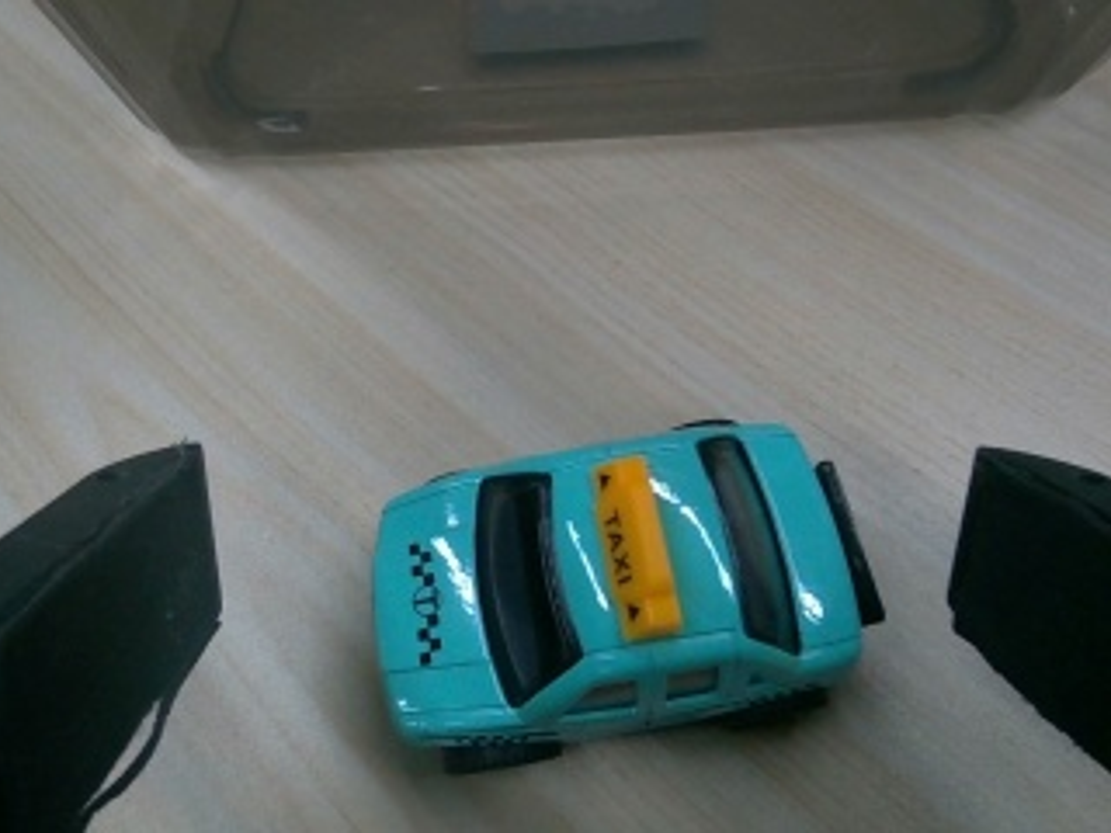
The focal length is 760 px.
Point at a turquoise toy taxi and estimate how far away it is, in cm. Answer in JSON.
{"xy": [630, 581], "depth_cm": 9.5}
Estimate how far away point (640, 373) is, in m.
0.13
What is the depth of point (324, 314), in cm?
14.5
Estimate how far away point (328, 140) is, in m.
0.16
